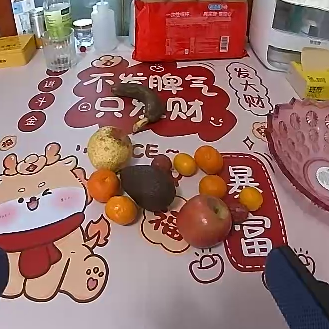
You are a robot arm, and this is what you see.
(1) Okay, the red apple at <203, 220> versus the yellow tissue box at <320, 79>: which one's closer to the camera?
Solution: The red apple is the nearer one.
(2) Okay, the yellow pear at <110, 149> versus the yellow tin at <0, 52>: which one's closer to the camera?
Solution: The yellow pear is the nearer one.
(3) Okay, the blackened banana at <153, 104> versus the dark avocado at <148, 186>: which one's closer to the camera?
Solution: The dark avocado is the nearer one.
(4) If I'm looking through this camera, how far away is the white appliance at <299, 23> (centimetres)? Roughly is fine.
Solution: Somewhere near 59cm.
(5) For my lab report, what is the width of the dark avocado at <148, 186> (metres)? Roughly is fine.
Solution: Approximately 0.06m.
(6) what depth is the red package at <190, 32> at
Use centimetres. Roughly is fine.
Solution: 66cm from the camera.
